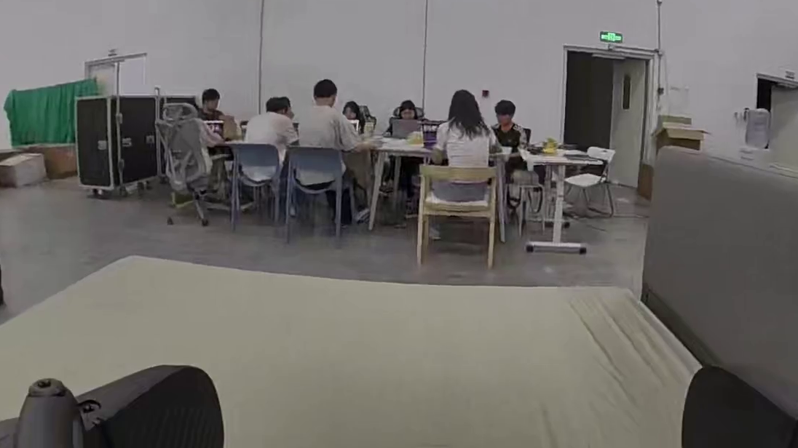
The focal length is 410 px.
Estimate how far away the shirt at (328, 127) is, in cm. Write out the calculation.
Physical size ≈ 46.0 cm
Endpoints: (299, 123), (356, 131)
Size in the image = √((356 - 299)² + (131 - 123)²) = 58 px
Distance = focal length × physical size / size in the image = 410 × 46.0 / 58 = 325.2 cm
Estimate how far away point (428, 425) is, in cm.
70.5
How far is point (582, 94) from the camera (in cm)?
659.1
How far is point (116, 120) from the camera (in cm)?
399.5
